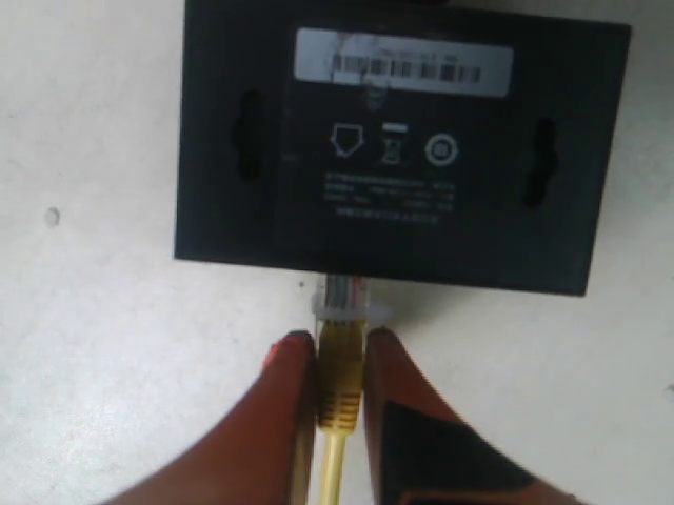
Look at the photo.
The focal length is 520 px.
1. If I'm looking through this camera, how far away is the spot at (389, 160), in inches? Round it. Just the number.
4
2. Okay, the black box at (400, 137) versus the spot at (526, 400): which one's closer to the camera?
black box at (400, 137)
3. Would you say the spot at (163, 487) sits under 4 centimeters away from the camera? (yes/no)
no
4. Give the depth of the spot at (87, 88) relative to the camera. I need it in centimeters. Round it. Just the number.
12
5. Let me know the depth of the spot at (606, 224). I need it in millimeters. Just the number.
127
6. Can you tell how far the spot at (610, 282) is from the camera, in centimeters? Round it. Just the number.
13
